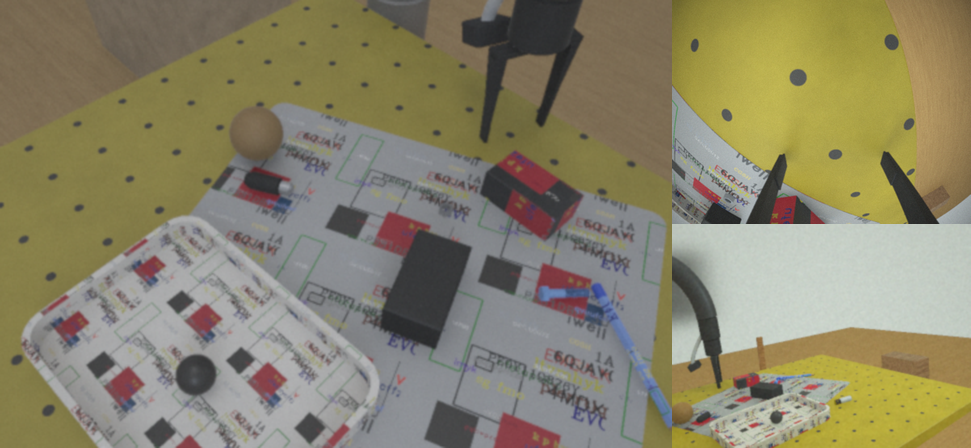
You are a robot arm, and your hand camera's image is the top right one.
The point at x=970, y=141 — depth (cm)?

Roughly 110.0 centimetres from the viewpoint.

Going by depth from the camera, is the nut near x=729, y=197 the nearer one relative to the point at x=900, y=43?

no

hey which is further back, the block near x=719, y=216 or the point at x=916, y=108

Farther: the point at x=916, y=108

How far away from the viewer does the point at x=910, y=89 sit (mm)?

Approximately 79 millimetres.

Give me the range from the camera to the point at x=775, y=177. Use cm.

Looks like 7.0 centimetres.

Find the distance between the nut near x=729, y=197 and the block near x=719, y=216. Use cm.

Best guess: 6.5 centimetres.

